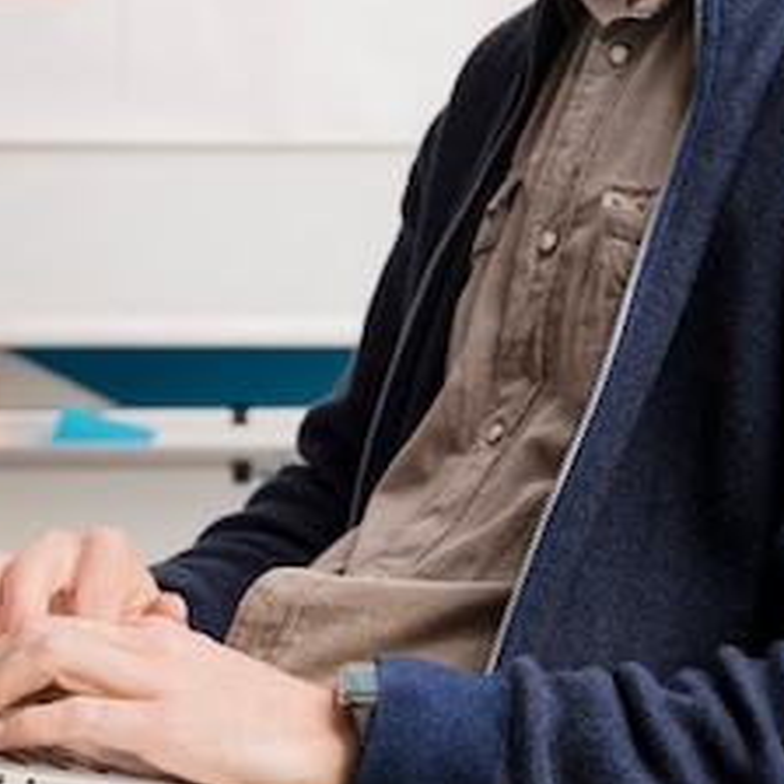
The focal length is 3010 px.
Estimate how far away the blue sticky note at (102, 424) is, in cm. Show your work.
Opposite edges: (51, 429), (154, 430)
Physical size ≈ 7.9 cm
Size in the image = sqrt((154 - 51)^2 + (430 - 429)^2) = 103 px
Depth = focal length * physical size / size in the image = 3010 * 7.9 / 103 = 230.9 cm
